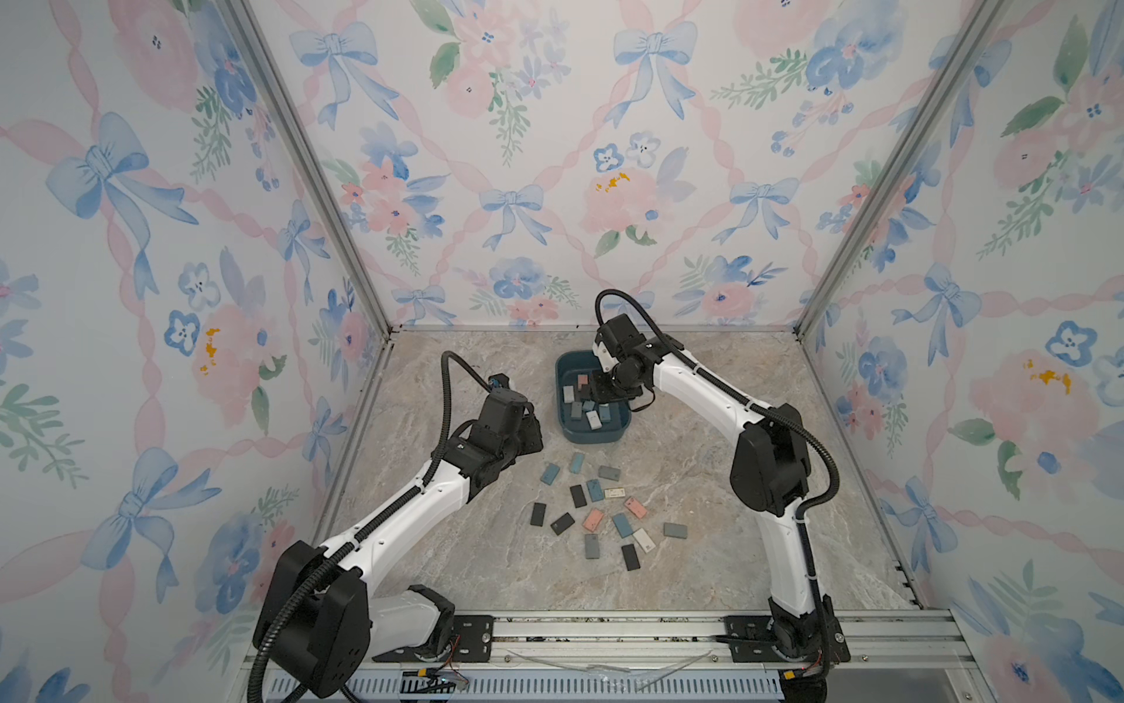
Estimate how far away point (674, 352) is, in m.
0.688
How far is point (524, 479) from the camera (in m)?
0.946
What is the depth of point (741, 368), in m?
1.146
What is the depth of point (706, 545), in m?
0.860
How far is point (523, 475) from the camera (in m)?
0.953
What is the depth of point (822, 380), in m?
1.179
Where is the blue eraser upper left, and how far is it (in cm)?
(548, 474), 94.9 cm
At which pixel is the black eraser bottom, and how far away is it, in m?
(631, 558), 0.842 m
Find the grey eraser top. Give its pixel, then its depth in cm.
(607, 473), 95.5 cm
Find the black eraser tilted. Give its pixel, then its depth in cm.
(565, 521), 88.5 cm
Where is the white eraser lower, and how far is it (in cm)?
(641, 535), 86.5 cm
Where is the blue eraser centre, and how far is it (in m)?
(596, 491), 0.922 m
